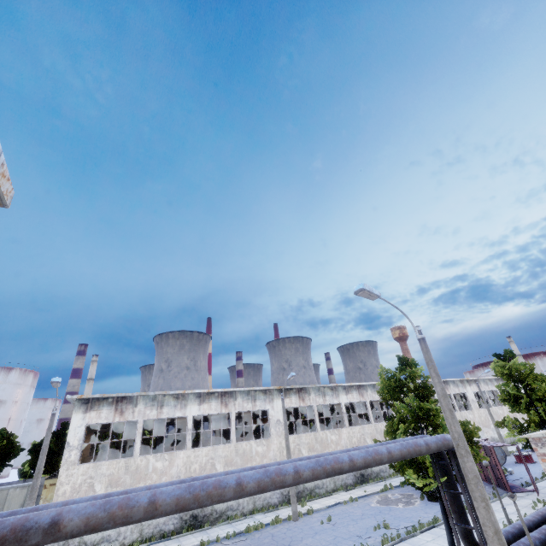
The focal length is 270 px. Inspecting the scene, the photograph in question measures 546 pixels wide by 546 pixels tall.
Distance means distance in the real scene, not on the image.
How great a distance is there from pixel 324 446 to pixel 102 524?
92.6 feet

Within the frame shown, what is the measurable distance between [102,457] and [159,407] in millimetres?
19057

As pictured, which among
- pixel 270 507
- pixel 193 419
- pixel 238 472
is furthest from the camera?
pixel 193 419

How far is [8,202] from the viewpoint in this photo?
5697 millimetres

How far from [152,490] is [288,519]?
65.7 feet

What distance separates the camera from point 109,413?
22.2 metres

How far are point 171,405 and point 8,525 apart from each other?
20641mm

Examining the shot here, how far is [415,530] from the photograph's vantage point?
16.3 m

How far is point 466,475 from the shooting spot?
24.6 ft

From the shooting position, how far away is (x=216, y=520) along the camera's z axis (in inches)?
869

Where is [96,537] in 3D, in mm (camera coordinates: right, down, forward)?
(-12087, 18269, 18684)

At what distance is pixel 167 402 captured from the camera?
24.4m

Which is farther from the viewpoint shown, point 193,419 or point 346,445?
point 193,419

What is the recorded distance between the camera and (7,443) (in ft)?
118

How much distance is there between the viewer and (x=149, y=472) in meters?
21.6

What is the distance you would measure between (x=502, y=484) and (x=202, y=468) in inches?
971

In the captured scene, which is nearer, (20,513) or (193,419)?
(20,513)

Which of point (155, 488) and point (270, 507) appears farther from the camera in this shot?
point (270, 507)

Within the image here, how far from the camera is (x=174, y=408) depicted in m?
24.5

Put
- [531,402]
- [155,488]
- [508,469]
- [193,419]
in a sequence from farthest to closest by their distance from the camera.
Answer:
[193,419] → [508,469] → [531,402] → [155,488]

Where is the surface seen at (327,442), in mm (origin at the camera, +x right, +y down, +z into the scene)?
(5915, 18472, 29577)

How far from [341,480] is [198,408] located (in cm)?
1688

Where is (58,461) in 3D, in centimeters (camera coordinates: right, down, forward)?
(-2884, 2556, 3661)
